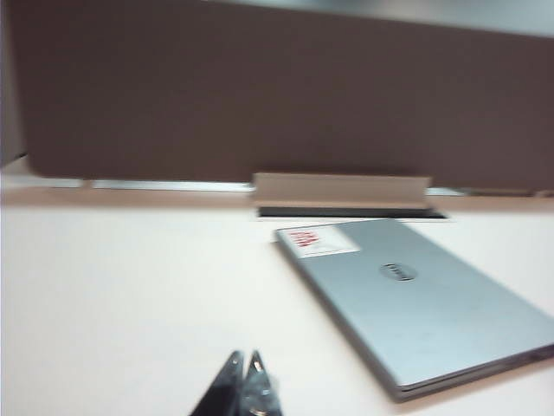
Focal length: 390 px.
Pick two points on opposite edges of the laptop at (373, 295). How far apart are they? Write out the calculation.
Real size ≈ 32.8 cm
Edges: (276, 234), (496, 373)
Size in pixels = sqrt((496 - 276)^2 + (373 - 234)^2) = 260 px
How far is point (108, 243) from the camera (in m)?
0.566
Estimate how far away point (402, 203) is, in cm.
84.3
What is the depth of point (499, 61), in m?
0.768
